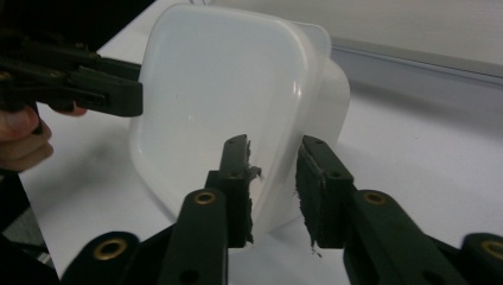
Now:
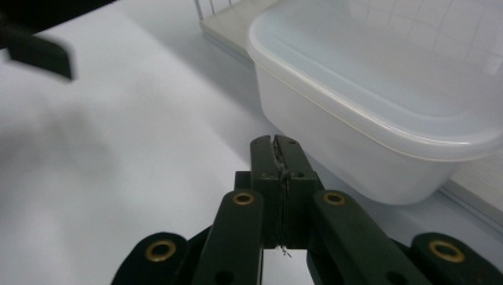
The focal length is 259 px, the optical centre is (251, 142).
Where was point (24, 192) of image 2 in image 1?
[113, 159]
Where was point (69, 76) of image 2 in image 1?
moved
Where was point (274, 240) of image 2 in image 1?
on the gripper
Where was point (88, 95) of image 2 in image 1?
hidden
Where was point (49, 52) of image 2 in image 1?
moved
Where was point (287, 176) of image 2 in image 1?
on the gripper
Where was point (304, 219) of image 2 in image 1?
on the gripper
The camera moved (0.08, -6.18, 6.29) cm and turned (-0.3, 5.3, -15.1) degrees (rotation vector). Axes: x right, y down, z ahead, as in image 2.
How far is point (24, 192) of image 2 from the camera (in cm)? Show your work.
Match in image 1: (113, 159)
Lens distortion: small
Corrected for the turn = (113, 159) rotated by (0.3, -5.3, 15.1) degrees = (81, 117)
Parallax in y = 117 - 192 = -75 px
Pixels from centre = 117 - 142 = -25 px
Depth = (focal length * move down - pixels from centre * move ahead) / parallax = (259 * (-6.18) - (-25) * 6.29) / (-75) = (-1600.62 - (-157.25)) / (-75) = -1443.37 / (-75) = 19.2 cm
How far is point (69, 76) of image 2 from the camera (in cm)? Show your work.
Match in image 1: it moved, so can't triangulate
Depth: about 21.4 cm
